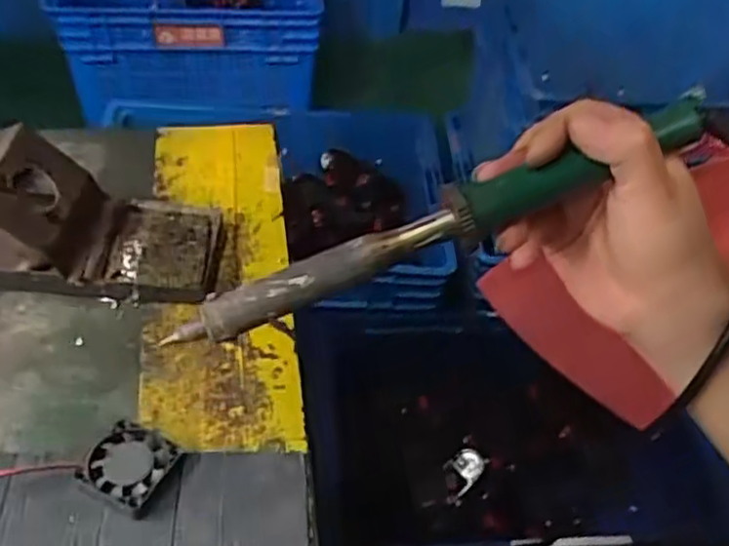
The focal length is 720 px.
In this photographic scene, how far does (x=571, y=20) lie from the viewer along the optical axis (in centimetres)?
109.9

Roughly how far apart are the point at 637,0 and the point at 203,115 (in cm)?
77.6

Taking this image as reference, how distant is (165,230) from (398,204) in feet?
2.91

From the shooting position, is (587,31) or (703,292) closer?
(703,292)

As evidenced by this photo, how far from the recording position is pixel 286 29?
1328 mm

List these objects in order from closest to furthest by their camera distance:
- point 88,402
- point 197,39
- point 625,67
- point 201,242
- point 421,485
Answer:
point 88,402
point 201,242
point 421,485
point 625,67
point 197,39

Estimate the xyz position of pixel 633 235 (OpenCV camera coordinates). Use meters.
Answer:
(0.124, -0.017, 0.329)

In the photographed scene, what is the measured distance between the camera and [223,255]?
476 mm

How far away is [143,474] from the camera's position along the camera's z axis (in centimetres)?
35.5

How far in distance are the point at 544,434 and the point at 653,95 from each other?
2.077 ft

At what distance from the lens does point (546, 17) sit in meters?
1.04

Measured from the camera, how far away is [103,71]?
1.46 meters

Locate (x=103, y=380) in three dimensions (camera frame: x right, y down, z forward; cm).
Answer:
(-14.8, 6.1, 40.8)

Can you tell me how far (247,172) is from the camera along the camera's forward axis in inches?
21.32

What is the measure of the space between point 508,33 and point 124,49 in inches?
31.73

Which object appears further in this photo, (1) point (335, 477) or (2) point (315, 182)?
(2) point (315, 182)

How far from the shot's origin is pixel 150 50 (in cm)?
142.8

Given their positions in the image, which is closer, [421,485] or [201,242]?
[201,242]

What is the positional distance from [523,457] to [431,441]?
0.495 feet

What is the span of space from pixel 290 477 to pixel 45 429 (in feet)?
0.44

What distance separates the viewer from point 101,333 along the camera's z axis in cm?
42.9

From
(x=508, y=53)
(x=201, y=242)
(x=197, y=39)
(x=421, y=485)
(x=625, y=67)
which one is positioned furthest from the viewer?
(x=197, y=39)

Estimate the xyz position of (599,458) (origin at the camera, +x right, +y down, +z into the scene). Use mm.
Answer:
(362, 286, 1104)
